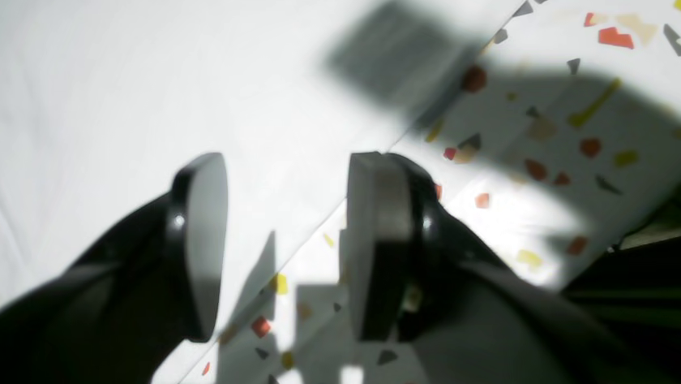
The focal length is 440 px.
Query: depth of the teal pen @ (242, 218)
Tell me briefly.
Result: I don't see any teal pen in this image.
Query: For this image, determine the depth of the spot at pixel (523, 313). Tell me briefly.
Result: About 6.5 centimetres.
